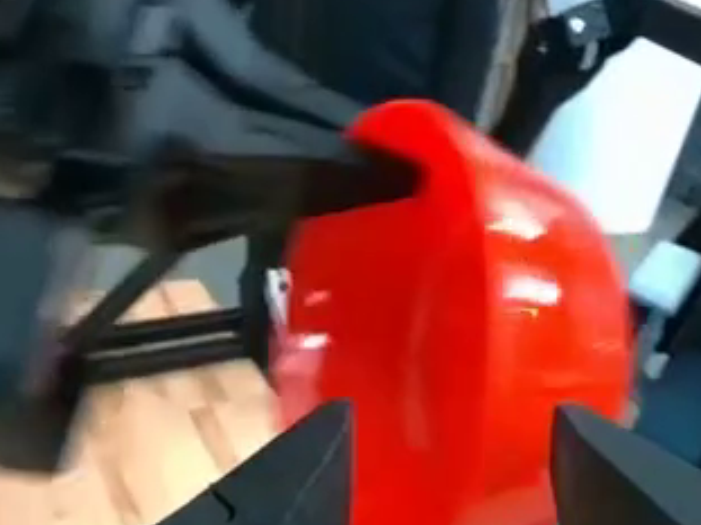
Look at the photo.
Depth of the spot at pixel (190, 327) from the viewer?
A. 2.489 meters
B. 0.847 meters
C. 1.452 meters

B

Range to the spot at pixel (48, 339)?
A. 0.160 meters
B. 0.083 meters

A

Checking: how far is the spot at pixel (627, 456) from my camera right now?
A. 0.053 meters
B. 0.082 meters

B

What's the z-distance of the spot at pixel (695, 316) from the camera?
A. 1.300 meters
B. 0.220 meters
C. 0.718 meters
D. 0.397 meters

A

